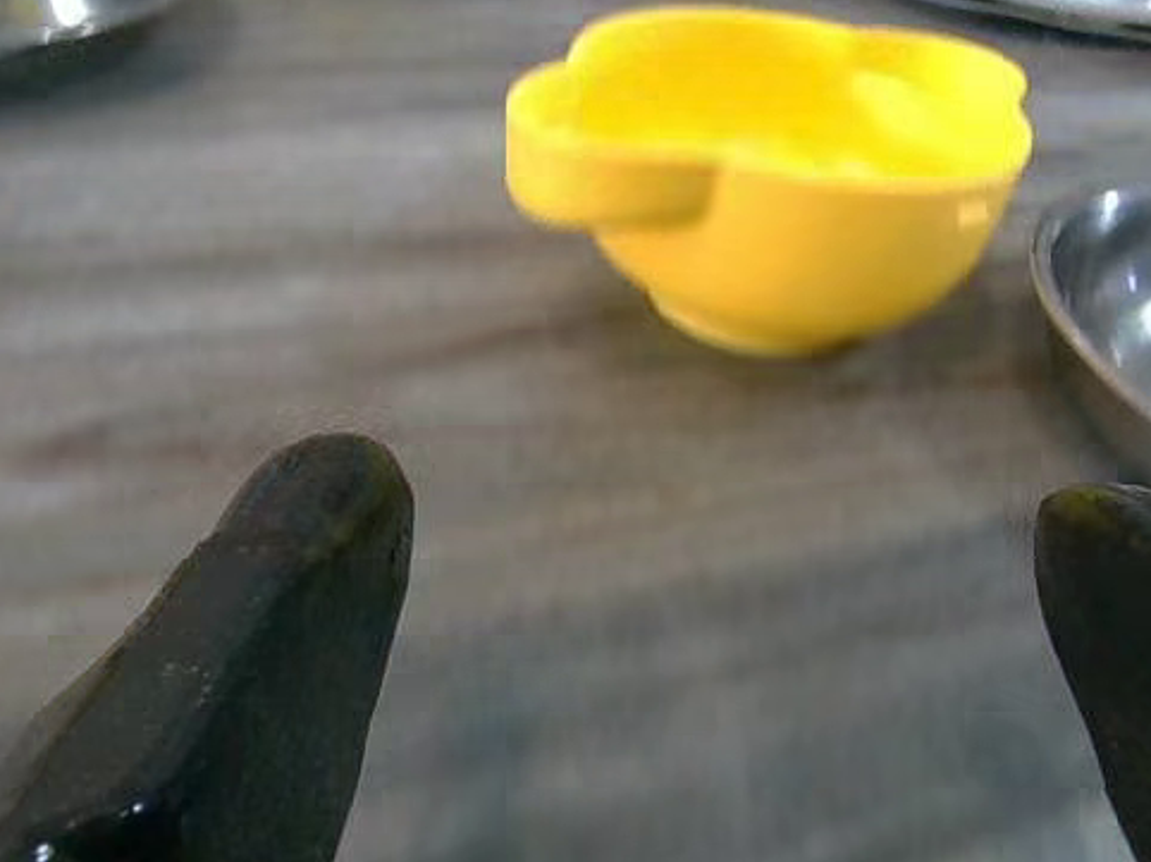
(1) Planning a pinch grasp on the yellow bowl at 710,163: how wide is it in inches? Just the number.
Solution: 3.9
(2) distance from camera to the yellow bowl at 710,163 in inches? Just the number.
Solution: 7.1
